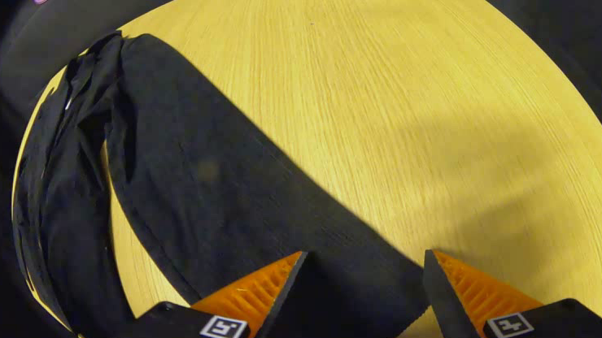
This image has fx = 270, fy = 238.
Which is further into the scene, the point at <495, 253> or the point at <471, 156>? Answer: point at <471, 156>
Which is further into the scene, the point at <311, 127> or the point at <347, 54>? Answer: point at <347, 54>
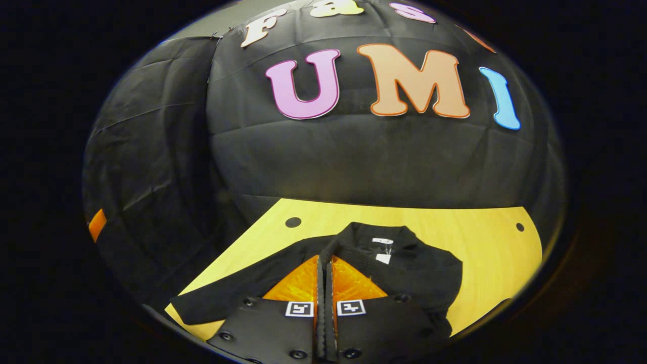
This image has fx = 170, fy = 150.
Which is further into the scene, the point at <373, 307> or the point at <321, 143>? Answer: point at <321, 143>
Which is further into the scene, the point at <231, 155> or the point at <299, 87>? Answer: point at <231, 155>
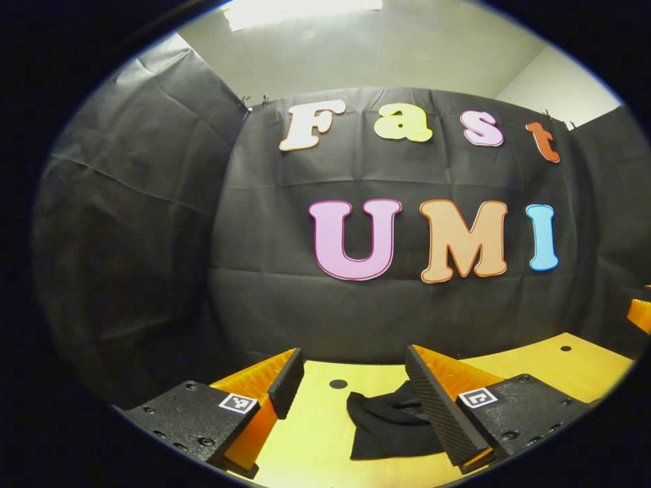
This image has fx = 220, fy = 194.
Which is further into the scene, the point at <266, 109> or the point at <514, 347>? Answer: point at <266, 109>
